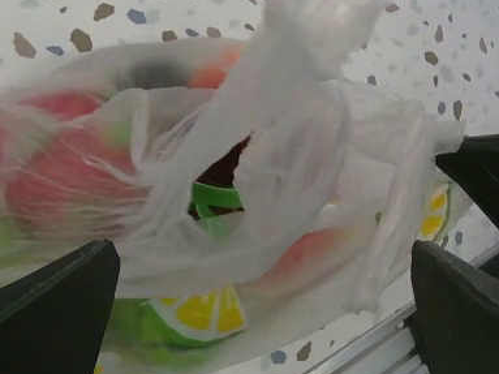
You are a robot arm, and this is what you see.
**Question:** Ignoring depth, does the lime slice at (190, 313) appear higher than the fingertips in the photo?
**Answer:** No.

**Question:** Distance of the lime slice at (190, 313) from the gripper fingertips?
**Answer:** 16.9 centimetres in a straight line.

